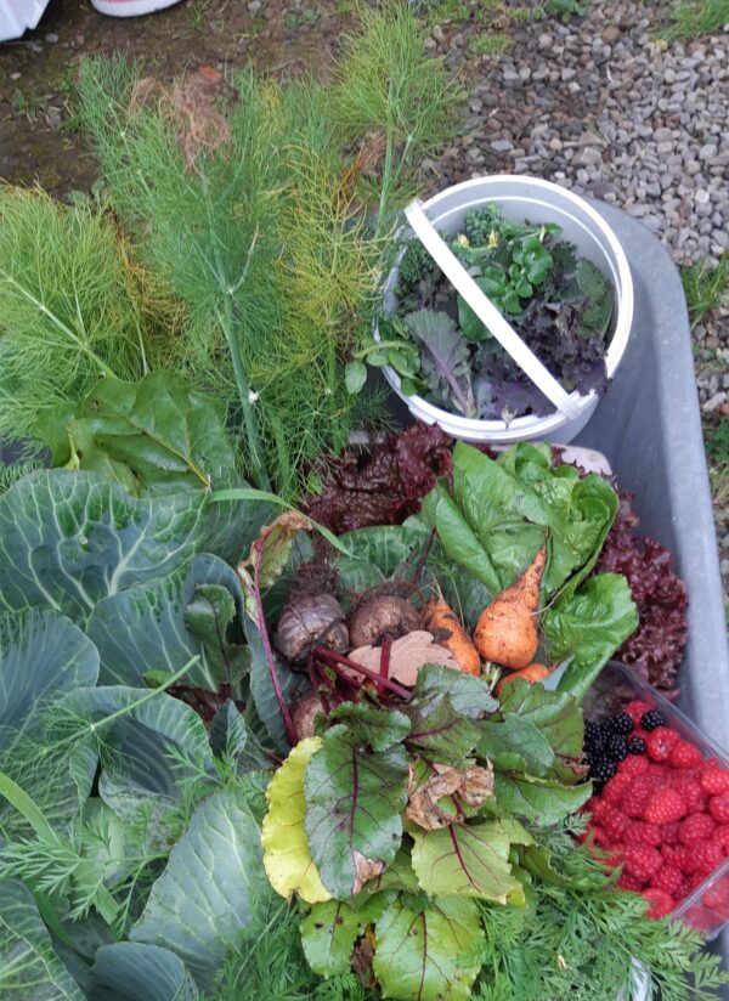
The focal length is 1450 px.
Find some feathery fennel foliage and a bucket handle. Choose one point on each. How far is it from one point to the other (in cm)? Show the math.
Feathery fennel foliage: at (246, 254), depth ≈ 116.0 cm
Bucket handle: at (487, 311), depth ≈ 120.7 cm
Offset across the image ≈ 20.2 cm
Depth offset = 120.7 − 116.0 = 4.7 cm
Distance = √(offset across the image² + depth offset²) = √(20.2² + 4.7²) = 20.7 cm
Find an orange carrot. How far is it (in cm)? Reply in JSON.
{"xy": [513, 620], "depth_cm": 112.5}
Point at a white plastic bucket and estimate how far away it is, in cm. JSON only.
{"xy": [587, 245], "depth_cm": 135.0}
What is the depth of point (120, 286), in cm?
130.2
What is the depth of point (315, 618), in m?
1.08
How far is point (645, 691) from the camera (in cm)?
119.7
